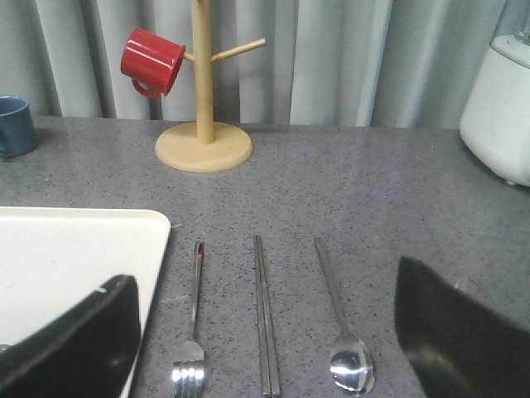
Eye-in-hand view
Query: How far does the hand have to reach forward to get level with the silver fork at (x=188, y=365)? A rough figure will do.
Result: 0.16 m.
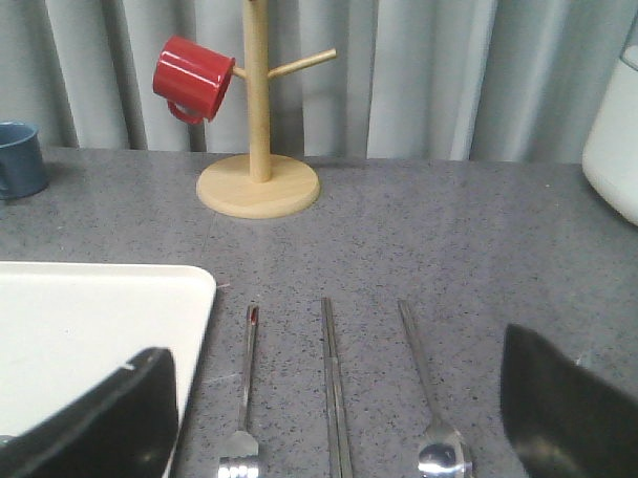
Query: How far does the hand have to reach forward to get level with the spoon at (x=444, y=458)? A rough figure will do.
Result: 0.17 m.
